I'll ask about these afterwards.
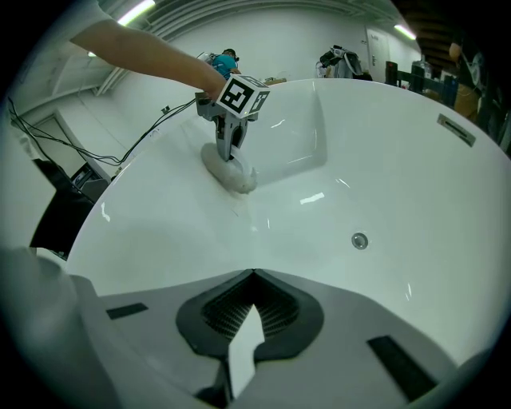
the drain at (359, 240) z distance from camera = 365 mm
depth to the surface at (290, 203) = 560 mm
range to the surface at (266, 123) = 581 mm
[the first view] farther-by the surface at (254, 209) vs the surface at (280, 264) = 175 mm
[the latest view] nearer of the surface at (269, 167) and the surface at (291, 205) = the surface at (291, 205)
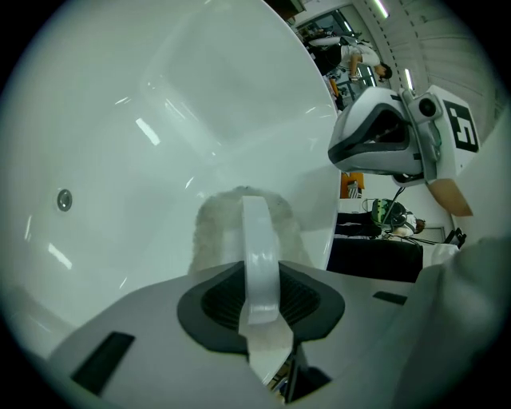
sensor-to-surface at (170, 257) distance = 331 mm
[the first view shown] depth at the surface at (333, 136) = 510 mm
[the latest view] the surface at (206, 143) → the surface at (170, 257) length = 435 mm
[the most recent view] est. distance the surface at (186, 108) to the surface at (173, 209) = 398 mm
